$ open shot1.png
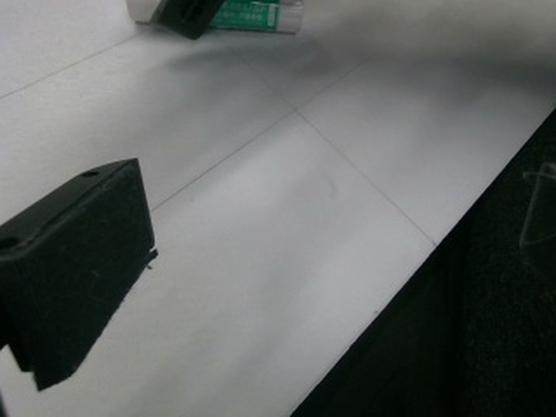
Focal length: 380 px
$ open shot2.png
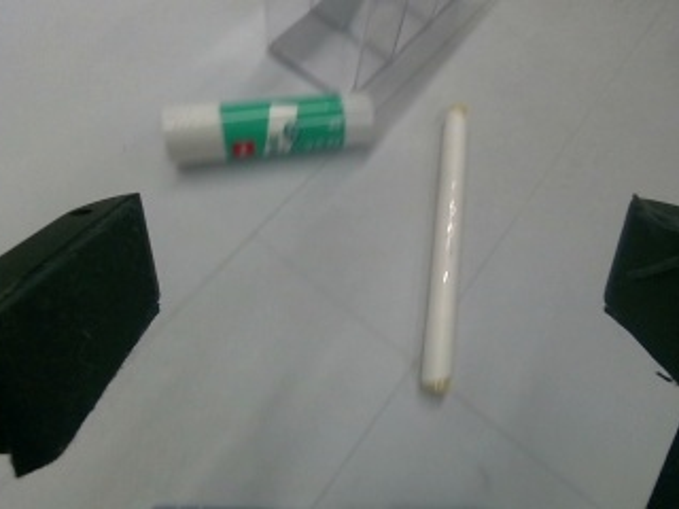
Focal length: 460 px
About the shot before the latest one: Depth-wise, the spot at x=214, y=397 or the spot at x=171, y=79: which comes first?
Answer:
spot at x=214, y=397
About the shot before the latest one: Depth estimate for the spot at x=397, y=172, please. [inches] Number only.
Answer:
8
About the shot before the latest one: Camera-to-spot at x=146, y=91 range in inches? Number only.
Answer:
8
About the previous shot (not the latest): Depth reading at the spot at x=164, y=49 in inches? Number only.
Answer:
9
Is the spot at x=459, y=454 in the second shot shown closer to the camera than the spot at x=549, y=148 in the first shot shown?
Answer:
yes
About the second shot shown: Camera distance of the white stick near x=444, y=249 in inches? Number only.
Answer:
8
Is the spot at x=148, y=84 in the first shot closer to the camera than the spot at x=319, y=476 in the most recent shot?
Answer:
no
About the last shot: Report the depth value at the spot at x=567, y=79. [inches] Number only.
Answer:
11
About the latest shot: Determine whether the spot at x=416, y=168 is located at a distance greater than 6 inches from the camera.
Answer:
yes
